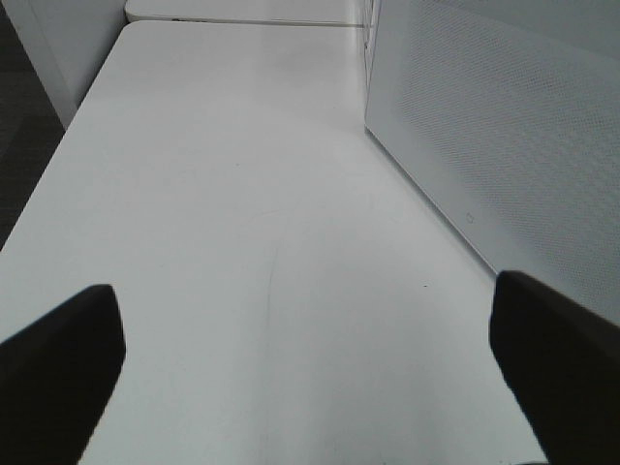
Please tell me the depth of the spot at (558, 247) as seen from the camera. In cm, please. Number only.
33.6
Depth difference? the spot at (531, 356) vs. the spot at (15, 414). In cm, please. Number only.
2.6
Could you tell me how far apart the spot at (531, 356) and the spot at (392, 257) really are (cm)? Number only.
32.9
